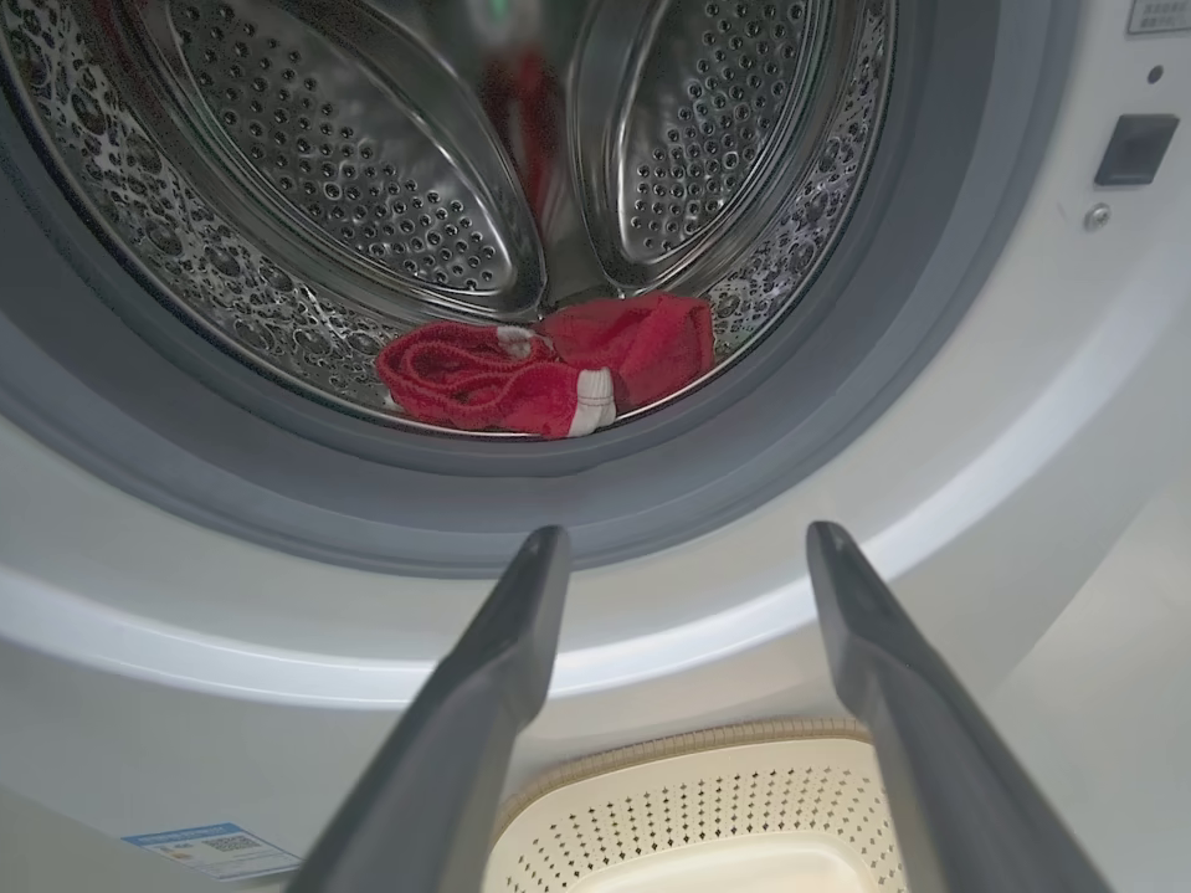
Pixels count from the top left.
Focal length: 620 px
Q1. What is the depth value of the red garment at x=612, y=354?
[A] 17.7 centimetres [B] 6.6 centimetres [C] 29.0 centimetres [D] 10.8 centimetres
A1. C

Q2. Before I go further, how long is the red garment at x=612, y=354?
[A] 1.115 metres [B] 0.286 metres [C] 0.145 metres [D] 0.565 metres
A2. C

